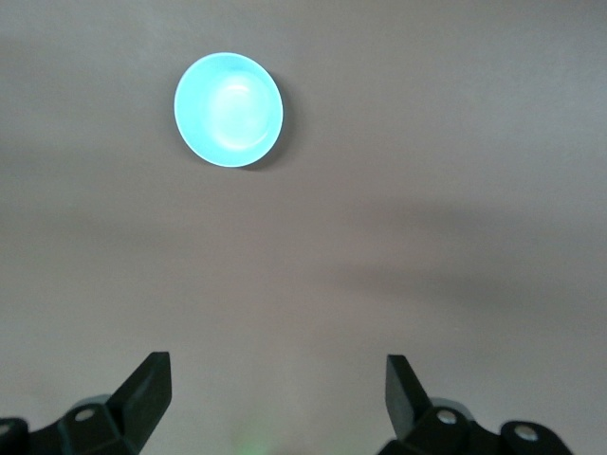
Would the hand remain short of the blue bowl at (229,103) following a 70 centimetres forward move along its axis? nope
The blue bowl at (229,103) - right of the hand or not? nope
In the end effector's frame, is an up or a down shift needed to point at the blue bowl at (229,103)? up
